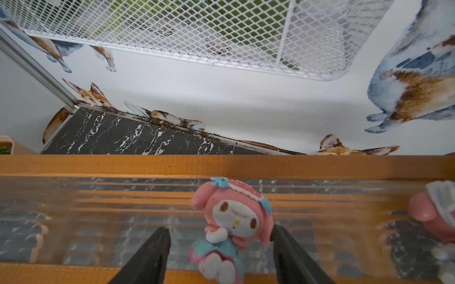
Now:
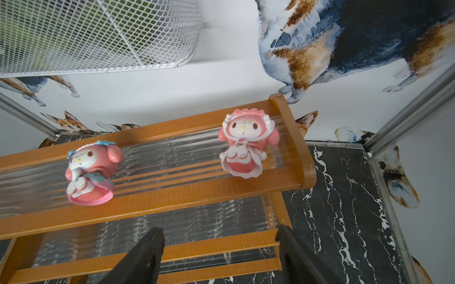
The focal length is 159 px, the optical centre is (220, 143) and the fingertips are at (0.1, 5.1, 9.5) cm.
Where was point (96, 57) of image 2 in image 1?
[207, 46]
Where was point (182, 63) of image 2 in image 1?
[337, 78]
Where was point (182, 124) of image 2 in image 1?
[324, 167]
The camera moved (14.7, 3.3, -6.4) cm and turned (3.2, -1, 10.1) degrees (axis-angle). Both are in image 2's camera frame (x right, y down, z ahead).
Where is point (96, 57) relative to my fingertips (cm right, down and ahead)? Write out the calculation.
Match in image 1: (207, 46)
Lens distortion: small
With the camera's turn undone = (207, 46) rotated by (-3.2, 1, -10.1) degrees = (195, 61)
Disparity in x = 195 - 96 = 99 px
Pixels from centre = 195 - 220 = -25 px
Depth = (focal length * move right - pixels from centre * move ahead) / disparity = (159 * 14.7 - (-25) * (-6.4)) / 99 = (2337.3 - 160) / 99 = 2177.3 / 99 = 22.0 cm
Right of the camera: about -17.2 cm
Down from the camera: about -11.2 cm
From the fingertips = (right, down, depth) - fingertips = (-17.2, -11.2, 22.0) - (0.1, 5.1, 9.5) = (-17.3, -16.3, 12.5) cm
Between the fingers? no
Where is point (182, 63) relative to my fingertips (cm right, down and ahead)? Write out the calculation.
Match in image 1: (337, 78)
Lens distortion: small
With the camera's turn undone = (337, 78) rotated by (-3.2, 1, -10.1) degrees = (326, 68)
Disparity in x = 326 - 182 = 144 px
Pixels from centre = 326 - 220 = 106 px
Depth = (focal length * move right - pixels from centre * move ahead) / disparity = (159 * 14.7 - 106 * (-6.4)) / 144 = (2337.3 - (-678.4)) / 144 = 3015.7 / 144 = 20.9 cm
Right of the camera: about -5.0 cm
Down from the camera: about -9.9 cm
From the fingertips = (right, down, depth) - fingertips = (-5.0, -9.9, 20.9) - (0.1, 5.1, 9.5) = (-5.1, -15.0, 11.4) cm
Between the fingers? no
